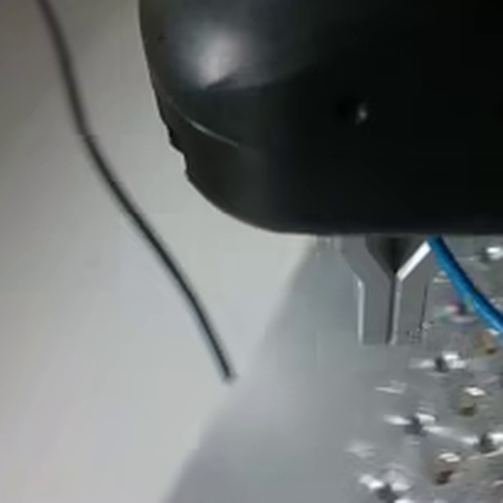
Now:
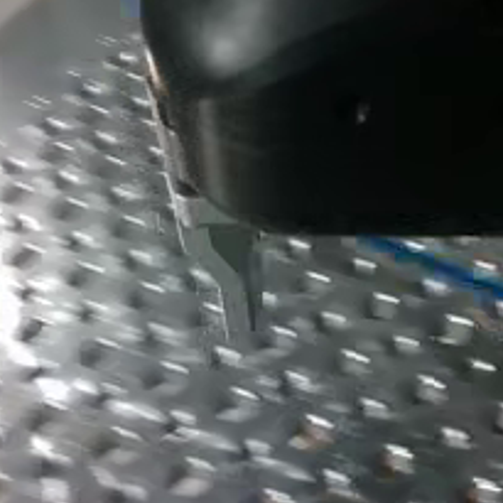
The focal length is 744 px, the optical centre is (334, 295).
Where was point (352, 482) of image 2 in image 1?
out of view
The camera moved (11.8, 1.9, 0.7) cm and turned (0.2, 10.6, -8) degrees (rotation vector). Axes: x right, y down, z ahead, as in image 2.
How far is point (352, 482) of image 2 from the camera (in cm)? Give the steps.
Match in image 1: out of view, so can't triangulate
Depth ~ 16.4 cm
